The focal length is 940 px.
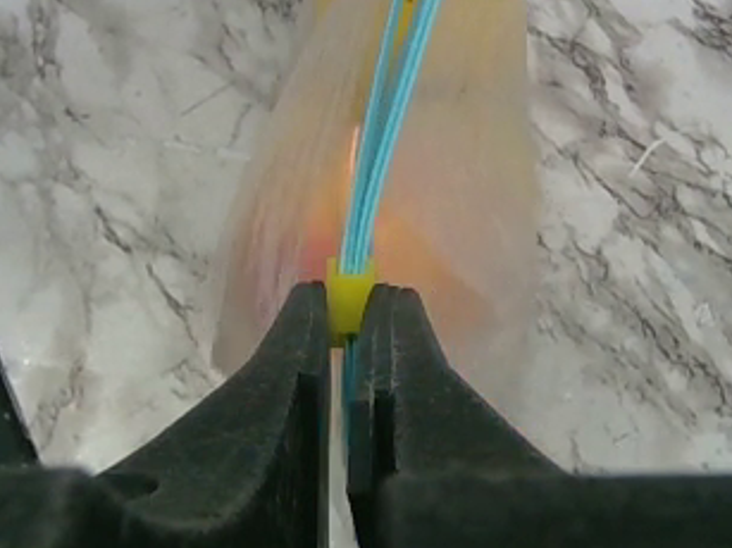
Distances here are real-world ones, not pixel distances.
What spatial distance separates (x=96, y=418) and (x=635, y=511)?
15.77 inches

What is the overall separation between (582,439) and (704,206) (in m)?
0.12

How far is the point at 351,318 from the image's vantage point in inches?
5.22

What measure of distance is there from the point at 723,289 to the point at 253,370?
0.34 metres

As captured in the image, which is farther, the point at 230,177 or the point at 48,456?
the point at 230,177

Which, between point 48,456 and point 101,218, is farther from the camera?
point 101,218

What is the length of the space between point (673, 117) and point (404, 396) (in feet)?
1.24

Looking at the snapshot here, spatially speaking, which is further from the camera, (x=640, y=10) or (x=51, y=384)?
(x=640, y=10)

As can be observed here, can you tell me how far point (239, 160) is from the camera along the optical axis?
0.45m

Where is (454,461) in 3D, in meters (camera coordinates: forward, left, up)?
(0.080, -0.007, -0.015)

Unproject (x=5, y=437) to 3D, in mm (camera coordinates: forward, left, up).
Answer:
(413, 153, -69)

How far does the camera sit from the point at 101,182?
1.484 feet

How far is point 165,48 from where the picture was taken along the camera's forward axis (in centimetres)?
47.7

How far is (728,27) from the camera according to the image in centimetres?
45.1

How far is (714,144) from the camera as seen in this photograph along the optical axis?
0.43 m

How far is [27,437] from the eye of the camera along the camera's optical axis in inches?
16.23

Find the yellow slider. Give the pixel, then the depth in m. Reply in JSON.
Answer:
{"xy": [346, 299], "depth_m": 0.136}

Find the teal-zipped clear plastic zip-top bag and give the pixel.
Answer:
[456, 156]

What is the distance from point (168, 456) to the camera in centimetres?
8.3
